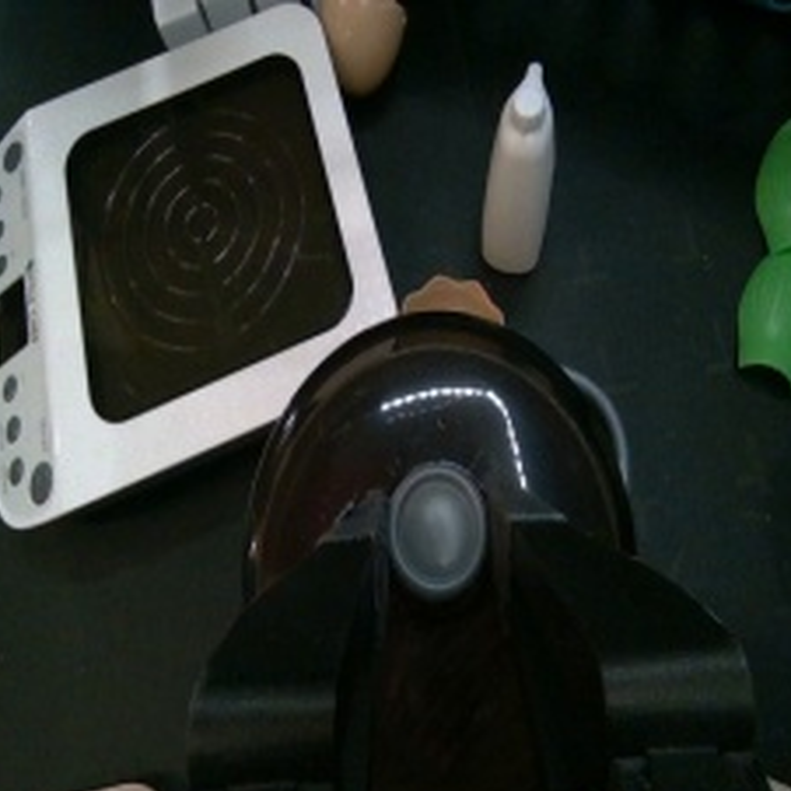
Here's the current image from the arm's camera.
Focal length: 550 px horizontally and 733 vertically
Could you tell me the width of the small white bottle? [cm] Return JSON. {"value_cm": 2.3}
Tell me the distance from the viewpoint to the small white bottle. [cm] Return JSON. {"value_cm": 20.5}
